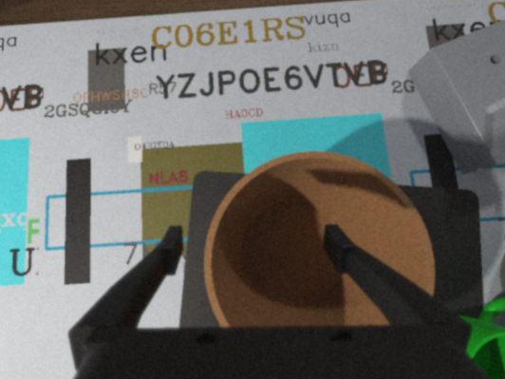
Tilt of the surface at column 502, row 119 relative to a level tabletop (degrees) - 0°
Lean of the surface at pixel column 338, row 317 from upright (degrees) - 14°
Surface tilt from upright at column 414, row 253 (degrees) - 6°
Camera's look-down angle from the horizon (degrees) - 81°
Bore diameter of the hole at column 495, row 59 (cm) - 1 centimeter
